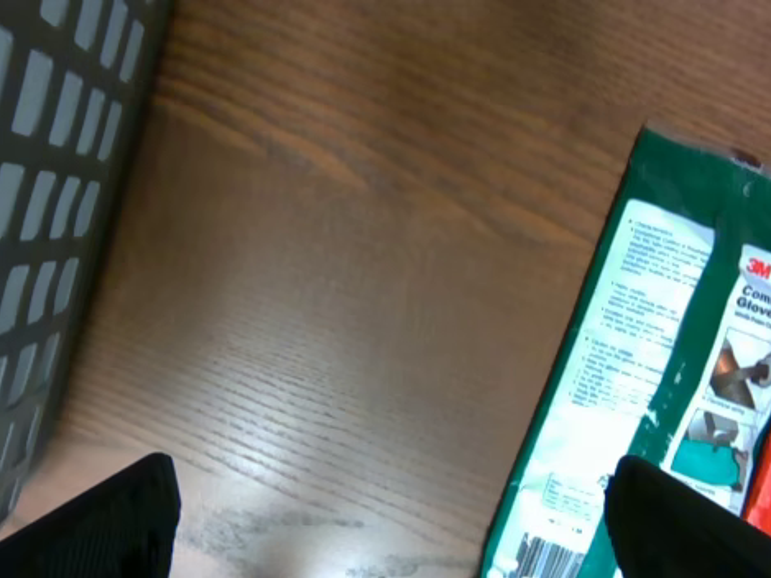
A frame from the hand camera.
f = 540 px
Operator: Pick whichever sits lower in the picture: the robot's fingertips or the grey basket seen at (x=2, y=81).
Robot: the robot's fingertips
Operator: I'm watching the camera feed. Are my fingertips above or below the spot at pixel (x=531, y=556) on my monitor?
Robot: above
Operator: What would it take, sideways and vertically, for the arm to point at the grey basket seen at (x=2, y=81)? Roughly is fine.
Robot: 110 mm left, 61 mm up
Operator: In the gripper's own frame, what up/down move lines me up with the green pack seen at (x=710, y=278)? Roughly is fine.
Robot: 47 mm down
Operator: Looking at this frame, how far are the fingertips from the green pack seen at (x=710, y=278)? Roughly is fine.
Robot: ~267 mm
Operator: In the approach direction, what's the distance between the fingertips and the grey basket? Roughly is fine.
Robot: ~92 mm
